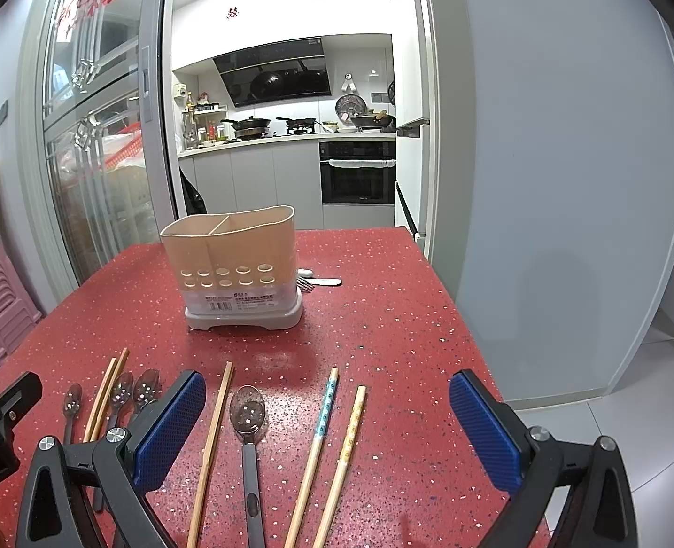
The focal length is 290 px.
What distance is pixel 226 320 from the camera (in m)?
0.330

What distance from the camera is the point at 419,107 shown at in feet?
1.942

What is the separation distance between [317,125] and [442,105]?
188.9 centimetres

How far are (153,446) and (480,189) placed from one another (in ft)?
1.869

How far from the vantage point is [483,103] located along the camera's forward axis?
0.406 m

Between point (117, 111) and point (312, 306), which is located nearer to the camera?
point (312, 306)

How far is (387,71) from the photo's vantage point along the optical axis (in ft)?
6.415

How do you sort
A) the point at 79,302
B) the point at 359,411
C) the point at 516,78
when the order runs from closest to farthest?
1. the point at 359,411
2. the point at 516,78
3. the point at 79,302

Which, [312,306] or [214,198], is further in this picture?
[214,198]

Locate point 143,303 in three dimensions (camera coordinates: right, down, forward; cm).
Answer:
(-32.2, 4.5, 40.2)

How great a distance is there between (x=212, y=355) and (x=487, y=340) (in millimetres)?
618

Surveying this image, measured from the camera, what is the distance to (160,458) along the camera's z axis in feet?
0.205

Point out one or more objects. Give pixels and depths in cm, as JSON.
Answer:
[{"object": "beige two-compartment utensil holder", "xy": [235, 270], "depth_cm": 30.2}, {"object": "red speckled table", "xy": [381, 299], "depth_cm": 39.5}, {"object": "plain chopstick", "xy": [209, 458], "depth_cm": 17.9}]

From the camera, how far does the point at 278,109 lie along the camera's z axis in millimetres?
2206

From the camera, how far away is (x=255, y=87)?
2088mm

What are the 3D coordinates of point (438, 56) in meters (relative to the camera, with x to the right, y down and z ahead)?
(0.180, -0.384, 0.377)

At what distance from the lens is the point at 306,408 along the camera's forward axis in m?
0.236

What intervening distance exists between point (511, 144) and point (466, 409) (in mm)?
529
